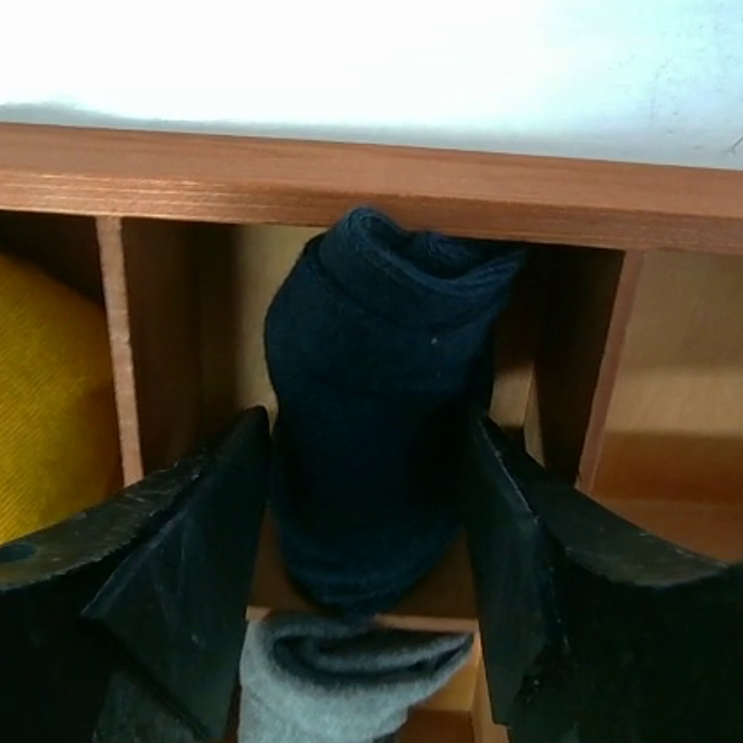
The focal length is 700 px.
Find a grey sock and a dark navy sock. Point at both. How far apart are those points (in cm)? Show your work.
Grey sock: at (330, 688), depth ≈ 13.8 cm
Dark navy sock: at (382, 316), depth ≈ 11.1 cm
Gap across the image ≈ 7.4 cm
Depth gap = 13.8 − 11.1 = 2.7 cm
Total distance = √(gap across the image² + depth gap²) = √(7.4² + 2.7²) = 7.9 cm
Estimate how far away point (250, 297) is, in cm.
16.2
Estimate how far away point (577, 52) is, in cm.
14.2
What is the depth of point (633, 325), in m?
0.164
